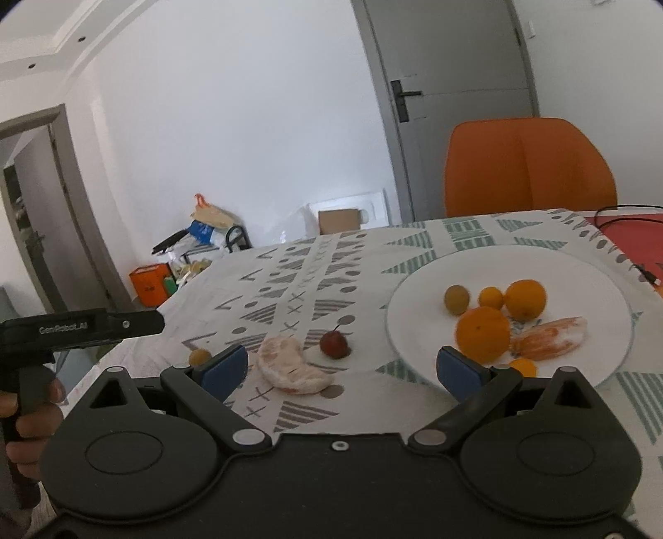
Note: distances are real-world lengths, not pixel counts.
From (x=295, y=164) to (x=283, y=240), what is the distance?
45.3cm

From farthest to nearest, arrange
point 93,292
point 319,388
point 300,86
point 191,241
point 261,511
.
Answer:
point 93,292
point 191,241
point 300,86
point 319,388
point 261,511

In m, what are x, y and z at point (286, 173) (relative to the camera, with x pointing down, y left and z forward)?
(-0.604, 0.326, 1.768)

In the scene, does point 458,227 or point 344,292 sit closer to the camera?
point 344,292

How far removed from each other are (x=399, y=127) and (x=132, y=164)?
6.544 ft

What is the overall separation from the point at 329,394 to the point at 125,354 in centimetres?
31.8

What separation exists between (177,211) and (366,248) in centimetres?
205.5

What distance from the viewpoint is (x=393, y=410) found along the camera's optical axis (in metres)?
0.203

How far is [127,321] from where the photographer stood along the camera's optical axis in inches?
7.45

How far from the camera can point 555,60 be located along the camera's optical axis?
2.925 feet

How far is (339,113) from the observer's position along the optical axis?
1543mm

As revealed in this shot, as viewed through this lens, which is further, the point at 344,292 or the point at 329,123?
the point at 329,123

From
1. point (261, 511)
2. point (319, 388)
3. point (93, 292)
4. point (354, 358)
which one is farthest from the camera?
point (93, 292)

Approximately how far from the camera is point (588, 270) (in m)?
0.219

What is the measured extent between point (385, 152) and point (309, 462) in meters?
1.714

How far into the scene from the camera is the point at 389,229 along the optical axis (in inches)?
20.49

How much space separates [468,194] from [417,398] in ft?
1.874

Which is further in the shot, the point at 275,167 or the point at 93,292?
the point at 93,292

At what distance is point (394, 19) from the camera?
3.973ft

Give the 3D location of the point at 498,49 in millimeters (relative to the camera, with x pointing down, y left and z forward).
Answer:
(-1197, -841, 1165)

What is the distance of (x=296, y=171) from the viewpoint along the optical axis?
5.742ft

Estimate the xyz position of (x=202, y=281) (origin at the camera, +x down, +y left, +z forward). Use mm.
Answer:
(13, 253, 529)

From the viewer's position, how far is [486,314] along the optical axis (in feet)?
0.687
